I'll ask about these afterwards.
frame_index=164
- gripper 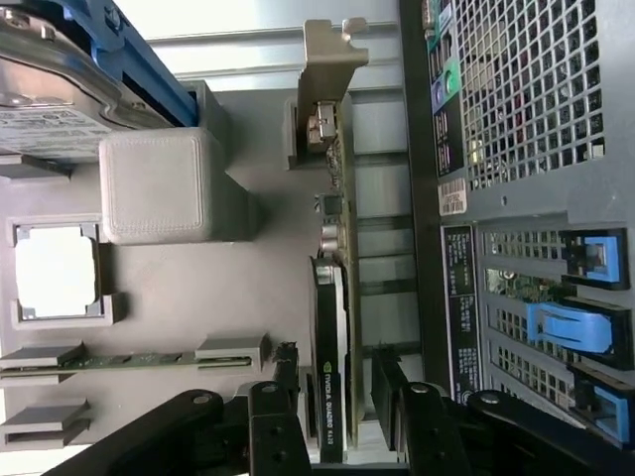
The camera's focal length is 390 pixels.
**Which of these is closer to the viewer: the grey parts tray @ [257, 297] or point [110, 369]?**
point [110, 369]

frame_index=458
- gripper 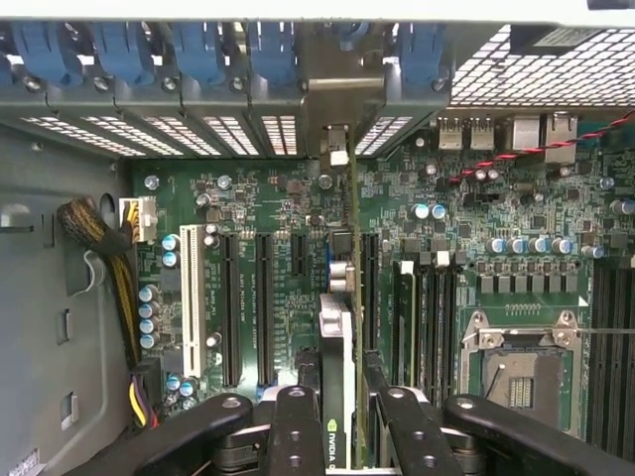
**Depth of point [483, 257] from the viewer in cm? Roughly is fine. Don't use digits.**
twenty-three centimetres

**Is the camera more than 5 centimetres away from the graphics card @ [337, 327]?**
yes

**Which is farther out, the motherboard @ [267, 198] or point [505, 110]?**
the motherboard @ [267, 198]

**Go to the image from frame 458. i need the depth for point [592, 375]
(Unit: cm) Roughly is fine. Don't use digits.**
twenty-four centimetres

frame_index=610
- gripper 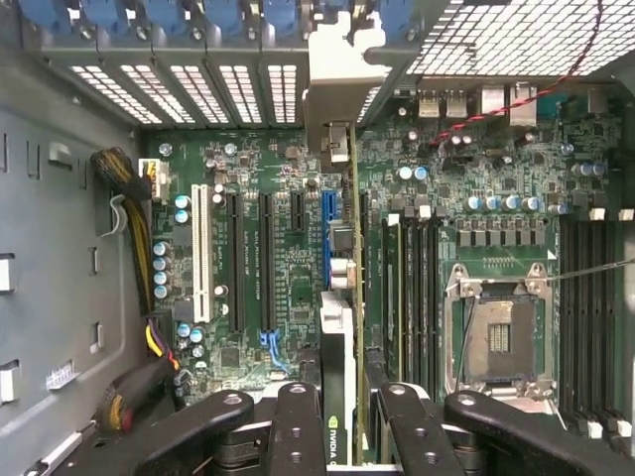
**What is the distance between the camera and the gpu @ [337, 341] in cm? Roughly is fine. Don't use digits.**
thirteen centimetres

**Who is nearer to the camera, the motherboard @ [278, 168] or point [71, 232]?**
point [71, 232]

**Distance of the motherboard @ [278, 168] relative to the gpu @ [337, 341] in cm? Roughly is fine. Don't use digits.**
fifteen centimetres

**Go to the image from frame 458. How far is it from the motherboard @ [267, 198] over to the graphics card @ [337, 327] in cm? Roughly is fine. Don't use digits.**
eleven centimetres

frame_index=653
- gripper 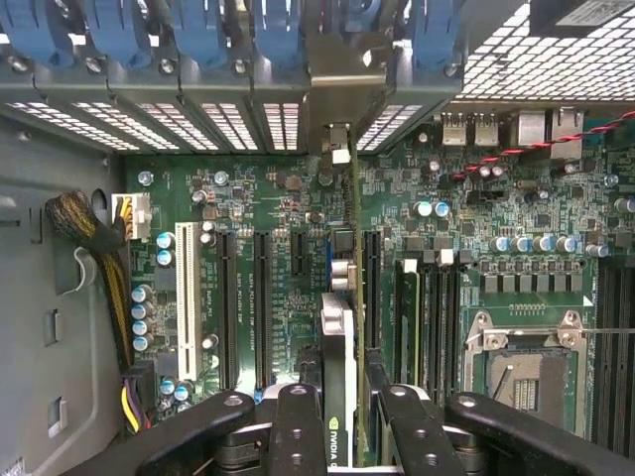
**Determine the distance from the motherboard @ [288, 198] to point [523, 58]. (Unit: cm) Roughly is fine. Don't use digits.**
thirteen centimetres

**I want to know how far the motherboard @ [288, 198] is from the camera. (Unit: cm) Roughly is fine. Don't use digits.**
twenty-two centimetres

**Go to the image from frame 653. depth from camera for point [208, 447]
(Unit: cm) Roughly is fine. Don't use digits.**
nine centimetres

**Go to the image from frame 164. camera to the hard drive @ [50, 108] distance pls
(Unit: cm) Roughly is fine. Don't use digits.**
thirteen centimetres

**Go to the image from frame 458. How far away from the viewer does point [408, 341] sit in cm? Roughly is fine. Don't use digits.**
twenty-three centimetres

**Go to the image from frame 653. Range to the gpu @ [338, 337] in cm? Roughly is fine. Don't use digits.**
thirteen centimetres

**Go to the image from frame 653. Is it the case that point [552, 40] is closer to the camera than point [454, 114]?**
yes

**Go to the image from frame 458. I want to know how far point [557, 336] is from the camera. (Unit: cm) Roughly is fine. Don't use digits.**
twenty-three centimetres

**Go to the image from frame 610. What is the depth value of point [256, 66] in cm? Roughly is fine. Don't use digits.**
sixteen centimetres

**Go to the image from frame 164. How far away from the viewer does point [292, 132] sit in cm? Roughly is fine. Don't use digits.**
twenty centimetres

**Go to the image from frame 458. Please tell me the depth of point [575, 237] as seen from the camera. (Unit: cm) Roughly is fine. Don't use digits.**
twenty-three centimetres

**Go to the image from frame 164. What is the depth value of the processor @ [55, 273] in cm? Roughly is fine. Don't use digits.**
twenty-two centimetres

